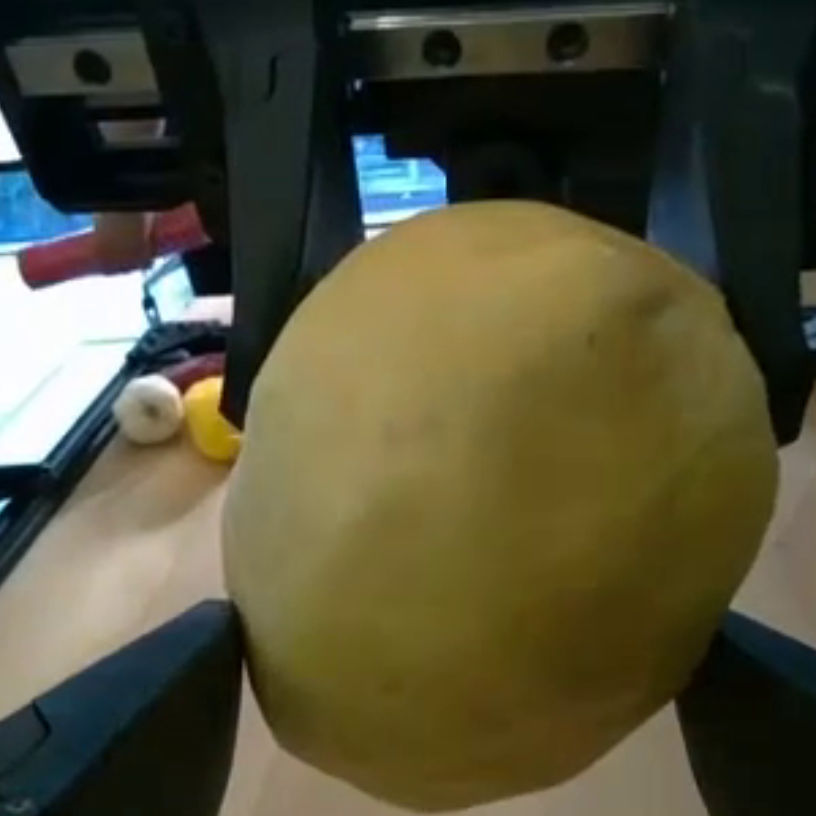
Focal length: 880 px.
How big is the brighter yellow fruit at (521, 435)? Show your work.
Physical size ~ 6.1 cm
Endpoints: (348, 781), (622, 234)
Size in pixels = sqrt((622 - 348)**2 + (781 - 234)**2) = 612 px
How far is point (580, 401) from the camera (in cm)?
7.7
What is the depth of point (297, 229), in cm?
10.1
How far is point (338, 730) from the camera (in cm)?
8.7
